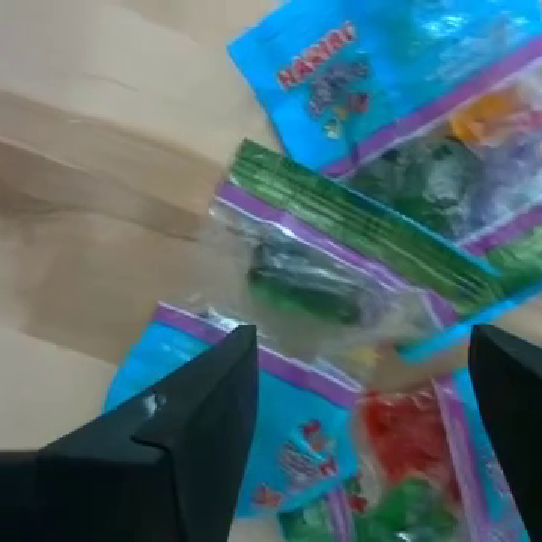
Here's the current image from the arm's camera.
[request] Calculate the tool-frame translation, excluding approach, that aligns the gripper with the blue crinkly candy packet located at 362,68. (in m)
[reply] left 0.003 m and up 0.059 m
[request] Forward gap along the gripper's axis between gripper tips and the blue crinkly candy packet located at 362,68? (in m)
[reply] 0.033 m
